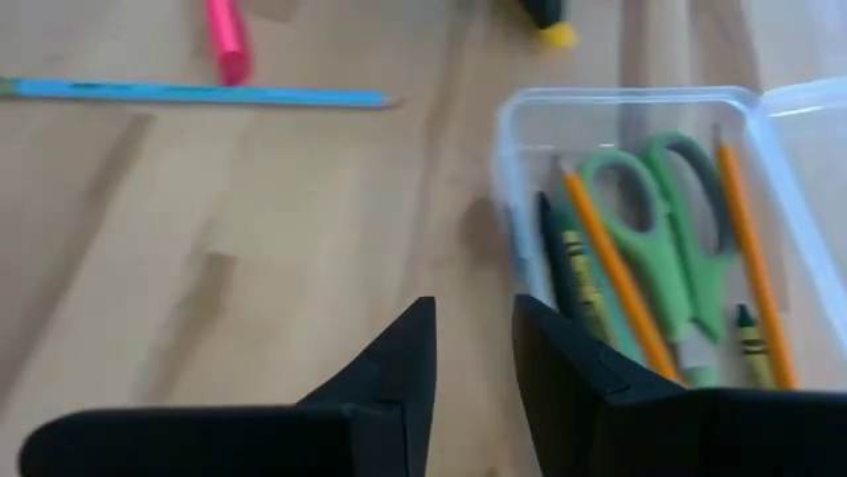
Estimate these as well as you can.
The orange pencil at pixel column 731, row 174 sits 0.17 metres from the gripper's fingertips.
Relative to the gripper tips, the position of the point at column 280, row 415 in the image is lower.
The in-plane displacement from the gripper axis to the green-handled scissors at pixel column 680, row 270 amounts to 0.10 metres right and 0.02 metres down.
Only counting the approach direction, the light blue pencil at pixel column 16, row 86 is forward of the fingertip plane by 0.10 metres.
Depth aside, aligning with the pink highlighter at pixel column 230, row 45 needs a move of 0.11 metres left and 0.07 metres up.
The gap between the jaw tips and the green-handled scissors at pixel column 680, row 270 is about 0.13 metres.
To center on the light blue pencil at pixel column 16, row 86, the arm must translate left.
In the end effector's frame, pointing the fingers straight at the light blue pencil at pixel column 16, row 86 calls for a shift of 0.19 metres left and 0.05 metres up.
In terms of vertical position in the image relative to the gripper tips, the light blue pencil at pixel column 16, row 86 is further up.
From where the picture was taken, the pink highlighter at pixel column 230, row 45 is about 0.20 metres away.
